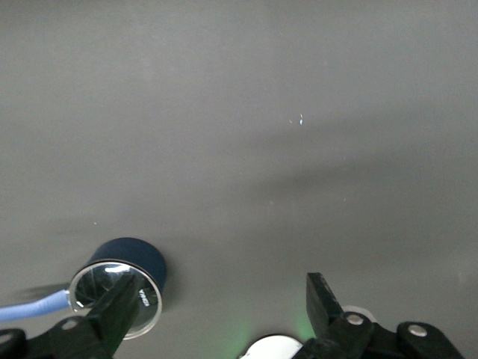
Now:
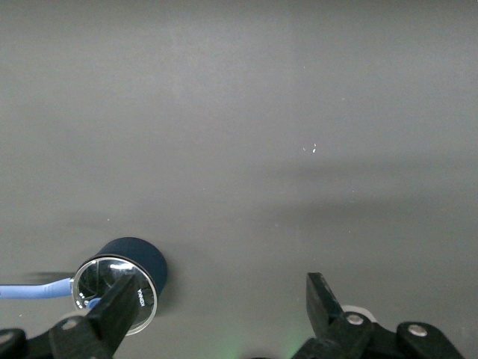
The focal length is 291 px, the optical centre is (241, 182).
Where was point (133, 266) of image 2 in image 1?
[130, 267]
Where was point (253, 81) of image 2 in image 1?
[229, 55]
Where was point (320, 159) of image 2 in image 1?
[308, 130]
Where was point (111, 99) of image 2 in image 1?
[76, 94]
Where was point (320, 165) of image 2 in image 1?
[308, 136]
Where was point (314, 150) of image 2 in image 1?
[301, 122]
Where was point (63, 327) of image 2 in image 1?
on the gripper
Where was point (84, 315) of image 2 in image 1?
on the gripper
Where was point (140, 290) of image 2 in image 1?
[141, 290]
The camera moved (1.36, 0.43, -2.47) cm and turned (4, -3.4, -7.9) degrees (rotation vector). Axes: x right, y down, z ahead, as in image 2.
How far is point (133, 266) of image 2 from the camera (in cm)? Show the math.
Match in image 1: (130, 267)
Lens distortion: small
Corrected for the turn = (130, 267) rotated by (-4, 3.4, 7.9) degrees = (135, 272)
Disparity in y = 272 - 266 = 6 px, too small to triangulate
Estimated depth: about 55.8 cm
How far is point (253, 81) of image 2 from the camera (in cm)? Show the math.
Match in image 1: (229, 55)
Lens distortion: small
Corrected for the turn = (229, 55) rotated by (-4, 3.4, 7.9) degrees = (262, 79)
Disparity in x = 262 - 253 = 9 px, too small to triangulate
Estimated depth: about 51.7 cm
